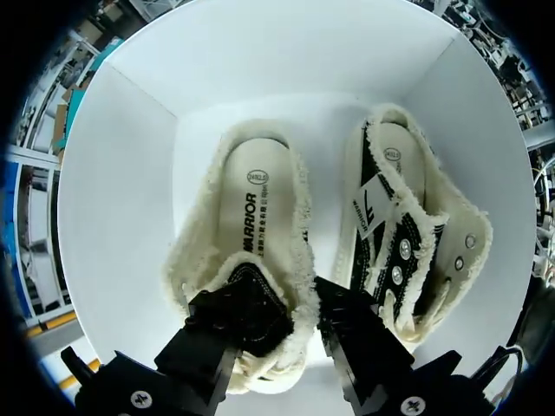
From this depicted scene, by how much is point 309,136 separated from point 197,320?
0.177 m

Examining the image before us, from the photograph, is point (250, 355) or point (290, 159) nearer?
point (250, 355)

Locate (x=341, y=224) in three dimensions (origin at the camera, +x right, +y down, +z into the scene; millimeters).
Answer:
(56, 10, 168)

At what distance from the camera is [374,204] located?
0.114 metres

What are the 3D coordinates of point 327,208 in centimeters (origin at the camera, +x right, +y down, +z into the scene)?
(4.2, -0.5, 16.9)

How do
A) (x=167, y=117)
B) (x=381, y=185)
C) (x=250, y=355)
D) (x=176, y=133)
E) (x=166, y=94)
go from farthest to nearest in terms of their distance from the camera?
1. (x=176, y=133)
2. (x=167, y=117)
3. (x=166, y=94)
4. (x=381, y=185)
5. (x=250, y=355)

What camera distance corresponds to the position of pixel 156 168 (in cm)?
14.9

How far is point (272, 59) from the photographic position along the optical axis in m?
0.119

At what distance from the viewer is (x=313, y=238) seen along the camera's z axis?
0.558 feet

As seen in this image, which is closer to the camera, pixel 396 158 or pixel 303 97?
pixel 396 158

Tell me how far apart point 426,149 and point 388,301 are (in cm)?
12.9

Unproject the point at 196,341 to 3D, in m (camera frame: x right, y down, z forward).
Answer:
(-0.035, 0.052, 0.055)

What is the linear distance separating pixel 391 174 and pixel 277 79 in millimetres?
142

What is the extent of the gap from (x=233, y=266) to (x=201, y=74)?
170 millimetres

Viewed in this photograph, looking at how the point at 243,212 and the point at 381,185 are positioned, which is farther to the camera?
the point at 243,212

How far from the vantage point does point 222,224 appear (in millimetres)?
141

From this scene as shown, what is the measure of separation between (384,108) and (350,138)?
4.6 cm

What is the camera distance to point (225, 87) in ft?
0.494

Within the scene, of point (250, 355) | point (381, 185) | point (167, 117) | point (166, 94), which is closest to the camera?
point (250, 355)

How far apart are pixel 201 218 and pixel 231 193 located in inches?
1.31

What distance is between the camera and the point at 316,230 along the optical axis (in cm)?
17.0

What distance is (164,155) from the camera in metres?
0.160

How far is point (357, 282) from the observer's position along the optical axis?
130 millimetres
